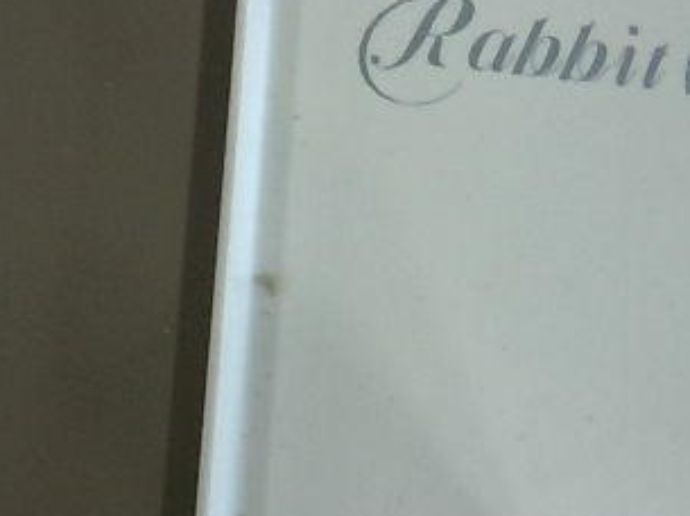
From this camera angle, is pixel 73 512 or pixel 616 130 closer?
pixel 73 512

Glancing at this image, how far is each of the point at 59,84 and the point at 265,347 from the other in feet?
0.241

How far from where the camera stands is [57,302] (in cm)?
22.2

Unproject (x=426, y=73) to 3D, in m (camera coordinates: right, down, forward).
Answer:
(0.019, -0.042, 0.243)

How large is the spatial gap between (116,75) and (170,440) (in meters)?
0.081

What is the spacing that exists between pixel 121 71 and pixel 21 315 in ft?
0.191

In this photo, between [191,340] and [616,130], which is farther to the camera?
[616,130]

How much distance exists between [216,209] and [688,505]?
0.408 ft

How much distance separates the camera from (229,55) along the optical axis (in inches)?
9.31

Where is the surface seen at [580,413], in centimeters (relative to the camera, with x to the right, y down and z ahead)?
(5.2, 3.4, 24.0)

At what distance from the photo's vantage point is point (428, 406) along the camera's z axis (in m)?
0.233

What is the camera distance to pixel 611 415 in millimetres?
242

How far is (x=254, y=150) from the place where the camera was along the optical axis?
229 mm

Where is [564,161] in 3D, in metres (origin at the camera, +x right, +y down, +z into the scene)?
(0.050, -0.022, 0.247)

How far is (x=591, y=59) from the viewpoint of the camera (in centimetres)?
25.1

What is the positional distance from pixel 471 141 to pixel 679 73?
2.15 inches

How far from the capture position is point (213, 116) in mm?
234

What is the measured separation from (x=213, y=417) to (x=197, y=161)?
5.6 cm

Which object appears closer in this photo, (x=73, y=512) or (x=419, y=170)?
(x=73, y=512)

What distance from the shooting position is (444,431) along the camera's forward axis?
23.3 centimetres

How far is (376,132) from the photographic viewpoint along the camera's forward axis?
0.784ft
